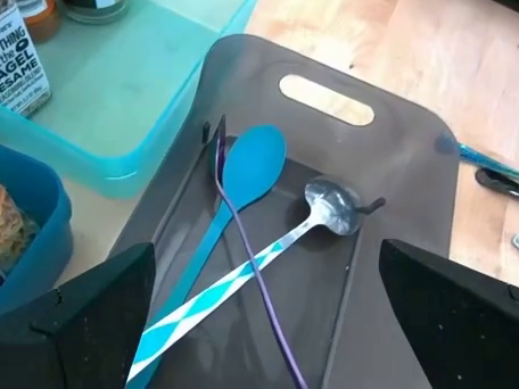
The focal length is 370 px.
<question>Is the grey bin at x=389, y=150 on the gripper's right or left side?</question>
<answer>right</answer>
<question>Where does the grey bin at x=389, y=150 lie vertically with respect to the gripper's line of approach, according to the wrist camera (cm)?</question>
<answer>up 0.3</answer>
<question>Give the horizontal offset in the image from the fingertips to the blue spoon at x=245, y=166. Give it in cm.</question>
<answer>left 0.1</answer>
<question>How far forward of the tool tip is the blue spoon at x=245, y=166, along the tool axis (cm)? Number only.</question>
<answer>13.4</answer>
